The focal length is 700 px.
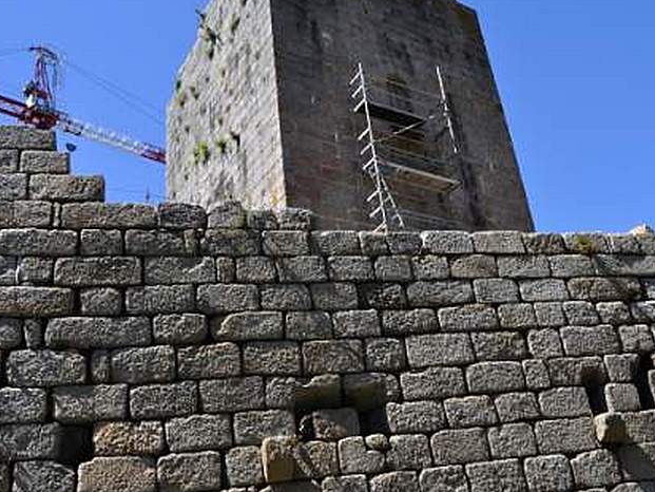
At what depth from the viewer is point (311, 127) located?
9.79 meters

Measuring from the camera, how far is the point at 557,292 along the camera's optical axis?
5.42 m

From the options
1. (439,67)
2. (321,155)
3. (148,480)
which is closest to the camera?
(148,480)

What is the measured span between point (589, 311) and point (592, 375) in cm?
50

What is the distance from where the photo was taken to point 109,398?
4160mm

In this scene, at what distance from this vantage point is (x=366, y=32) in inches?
449

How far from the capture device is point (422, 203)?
10490 mm

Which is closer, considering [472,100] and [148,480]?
[148,480]

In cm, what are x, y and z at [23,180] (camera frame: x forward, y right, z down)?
(466, -204, -44)

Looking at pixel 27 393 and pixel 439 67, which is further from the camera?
pixel 439 67

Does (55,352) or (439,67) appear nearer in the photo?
(55,352)

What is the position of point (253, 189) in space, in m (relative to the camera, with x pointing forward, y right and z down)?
(9.79, -1.03, -0.79)

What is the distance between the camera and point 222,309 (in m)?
4.60

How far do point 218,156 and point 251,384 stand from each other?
23.6 ft

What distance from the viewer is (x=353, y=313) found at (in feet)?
16.0

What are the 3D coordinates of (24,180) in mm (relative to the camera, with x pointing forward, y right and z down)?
(4658, -2030, -442)

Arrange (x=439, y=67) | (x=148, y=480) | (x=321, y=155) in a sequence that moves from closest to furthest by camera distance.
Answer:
1. (x=148, y=480)
2. (x=321, y=155)
3. (x=439, y=67)

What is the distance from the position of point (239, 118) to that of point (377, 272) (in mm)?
6159

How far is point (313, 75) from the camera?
10.3 meters

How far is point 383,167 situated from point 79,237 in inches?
240

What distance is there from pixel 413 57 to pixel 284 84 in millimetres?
3107

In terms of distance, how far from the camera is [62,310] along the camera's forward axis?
14.2 feet

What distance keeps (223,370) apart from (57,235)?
1.39 meters
